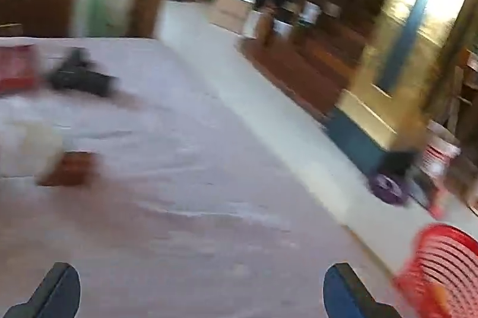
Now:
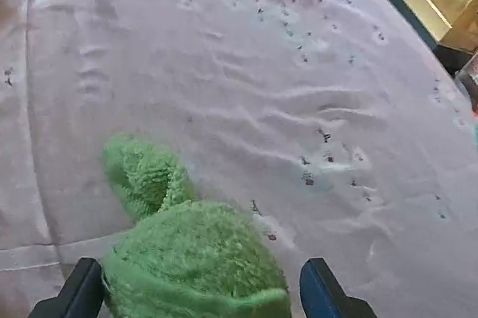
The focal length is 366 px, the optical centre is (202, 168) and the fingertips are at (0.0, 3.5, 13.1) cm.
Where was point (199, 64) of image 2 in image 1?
[138, 317]
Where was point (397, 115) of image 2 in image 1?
out of view
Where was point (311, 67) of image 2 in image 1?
[228, 295]
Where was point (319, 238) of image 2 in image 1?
out of view
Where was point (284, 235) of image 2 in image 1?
out of view
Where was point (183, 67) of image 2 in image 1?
out of view
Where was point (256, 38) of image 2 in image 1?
[183, 280]
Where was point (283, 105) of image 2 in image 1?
out of view
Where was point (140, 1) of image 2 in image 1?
[87, 261]
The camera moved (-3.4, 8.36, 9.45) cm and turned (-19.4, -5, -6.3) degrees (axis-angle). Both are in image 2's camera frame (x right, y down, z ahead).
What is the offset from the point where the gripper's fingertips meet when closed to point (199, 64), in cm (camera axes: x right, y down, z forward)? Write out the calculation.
In image 1: (138, 317)
Lens distortion: too large to triangulate
Depth ≈ 22.7 cm
Right of the camera ≈ -0.2 cm
Down from the camera ≈ -6.7 cm
From the fingertips = (right, down, depth) - fingertips = (-0.2, -6.7, 22.7) - (0.0, 3.5, 13.1) = (-0.2, -10.2, 9.6) cm
Between the fingers? no
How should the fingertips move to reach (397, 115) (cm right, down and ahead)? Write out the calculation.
In image 1: out of view, so can't triangulate
Depth ≈ 25.1 cm
Right of the camera ≈ 15.0 cm
Down from the camera ≈ -4.1 cm
From the fingertips = (right, down, depth) - fingertips = (15.0, -4.1, 25.1) - (0.0, 3.5, 13.1) = (15.0, -7.6, 12.0) cm
Between the fingers? no
